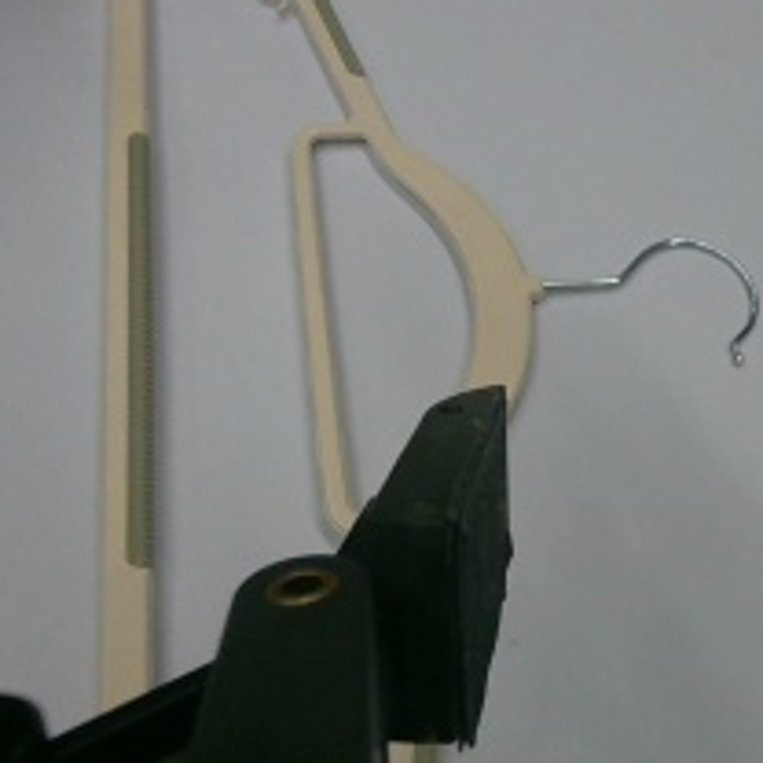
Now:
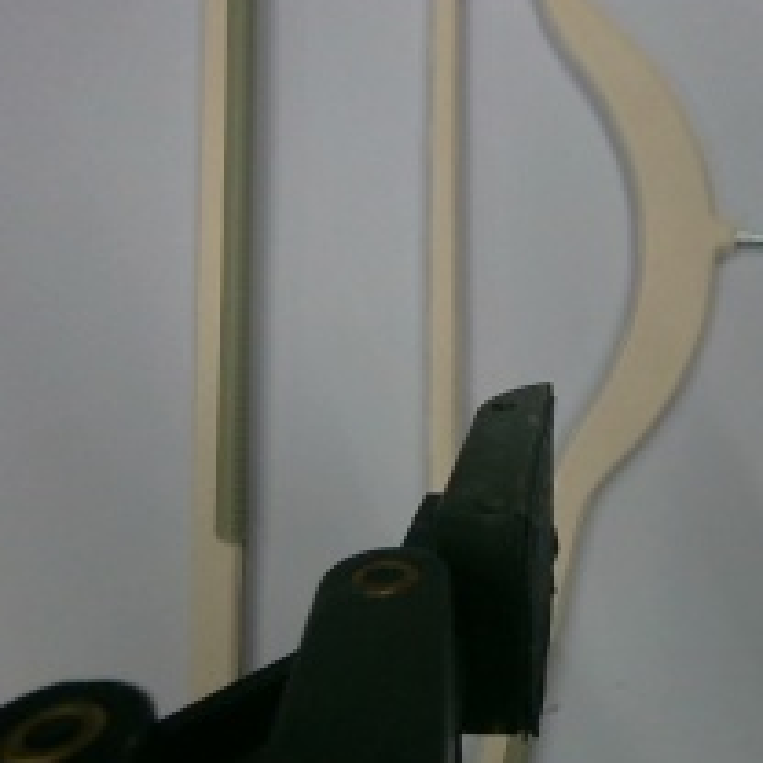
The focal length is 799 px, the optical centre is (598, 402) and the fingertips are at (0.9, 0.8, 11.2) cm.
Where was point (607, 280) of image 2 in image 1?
[450, 327]
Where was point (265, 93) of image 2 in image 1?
[160, 228]
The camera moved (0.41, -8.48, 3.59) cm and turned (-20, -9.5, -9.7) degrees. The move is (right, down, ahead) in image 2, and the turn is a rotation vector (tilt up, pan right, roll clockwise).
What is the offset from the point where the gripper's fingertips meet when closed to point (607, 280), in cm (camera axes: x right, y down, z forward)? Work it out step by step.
Match in image 1: (450, 327)
Lens distortion: small
With the camera's turn undone = (450, 327) rotated by (20, 9.5, 9.7) degrees = (618, 12)
Shift in y = 12 − 280 = -268 px
Pixels from centre = 12 − 402 = -390 px
Depth = (focal length × move down − pixels from centre × move ahead) / shift = (799 × (-8.48) − (-390) × 3.59) / (-268) = (-6775.52 − (-1400.1)) / (-268) = -5375.42 / (-268) = 20.1 cm
Right of the camera = (x − centre x) × depth / focal length = (607 − 598) × 20.1 / 799 = 0.2 cm
Down from the camera = (y − centre y) × depth / focal length = (280 − 402) × 20.1 / 799 = -3.1 cm
Offset = (right, down, depth) − fingertips = (0.2, -3.1, 20.1) − (0.9, 0.8, 11.2) = (-0.7, -3.9, 8.9) cm
Between the fingers? no
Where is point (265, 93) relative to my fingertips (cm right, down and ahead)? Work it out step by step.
Match in image 1: (160, 228)
Lens distortion: small
With the camera's turn undone = (160, 228) rotated by (20, 9.5, 9.7) degrees = (326, -146)
Shift in y = -146 − 93 = -239 px
Pixels from centre = -146 − 402 = -548 px
Depth = (focal length × move down − pixels from centre × move ahead) / shift = (799 × (-8.48) − (-548) × 3.59) / (-239) = (-6775.52 − (-1967.32)) / (-239) = -4808.2 / (-239) = 20.1 cm
Right of the camera = (x − centre x) × depth / focal length = (265 − 598) × 20.1 / 799 = -8.4 cm
Down from the camera = (y − centre y) × depth / focal length = (93 − 402) × 20.1 / 799 = -7.8 cm
Offset = (right, down, depth) − fingertips = (-8.4, -7.8, 20.1) − (0.9, 0.8, 11.2) = (-9.3, -8.6, 8.9) cm
Between the fingers? no
